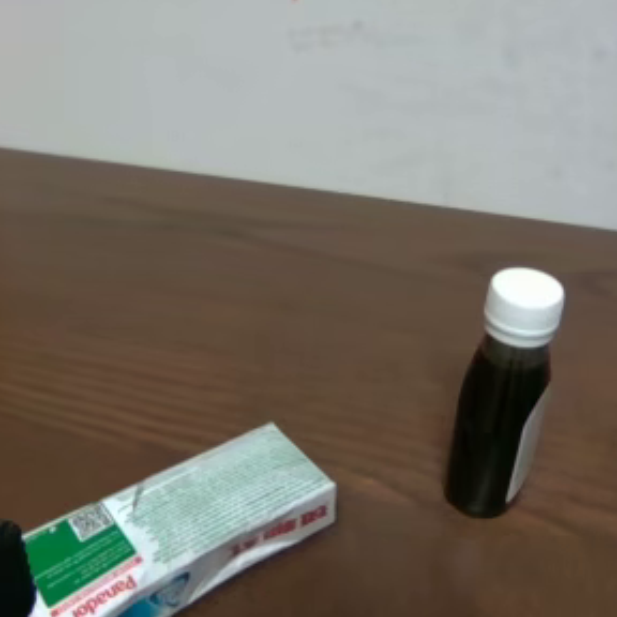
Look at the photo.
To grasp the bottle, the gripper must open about 4 cm.
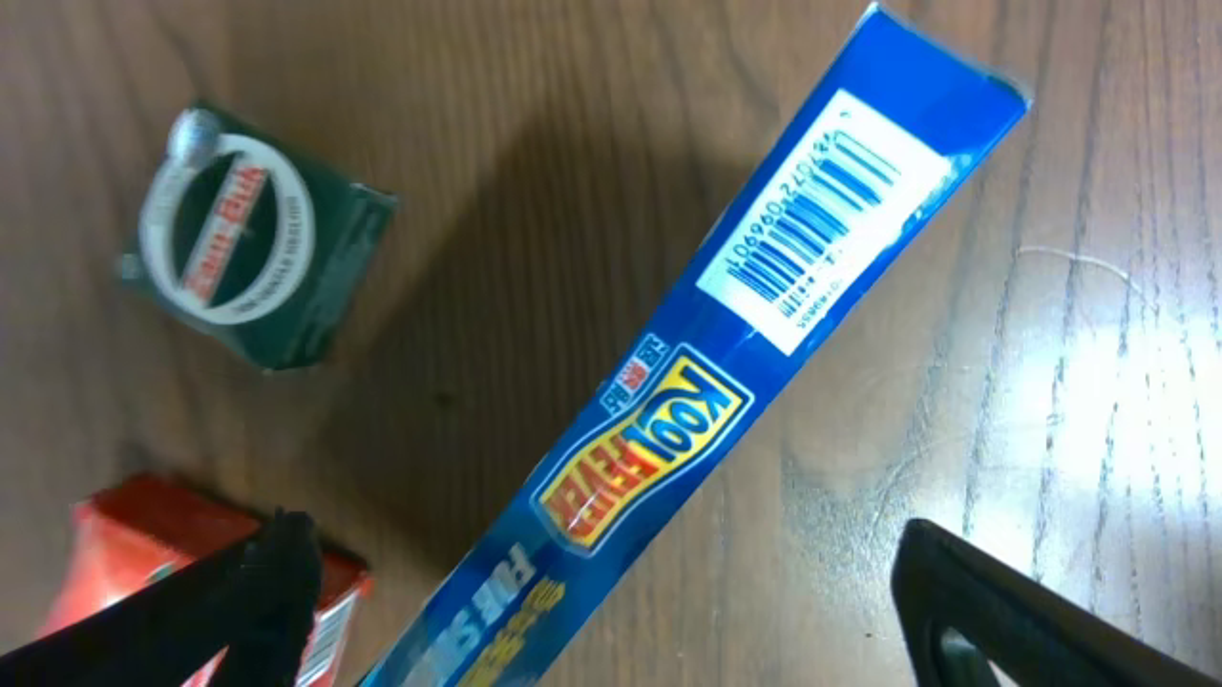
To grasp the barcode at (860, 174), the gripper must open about 2 cm.
